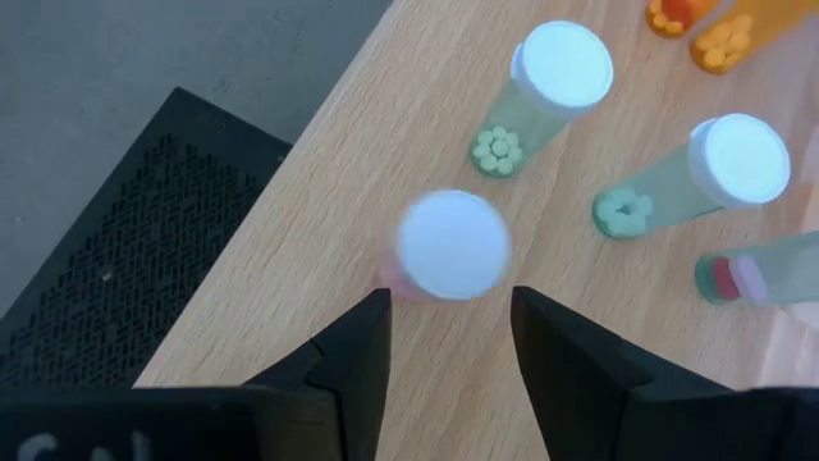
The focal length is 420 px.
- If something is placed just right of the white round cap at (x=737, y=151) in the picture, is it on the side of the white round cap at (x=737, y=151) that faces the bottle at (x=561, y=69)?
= no
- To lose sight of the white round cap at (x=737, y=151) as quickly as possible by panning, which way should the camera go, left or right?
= left
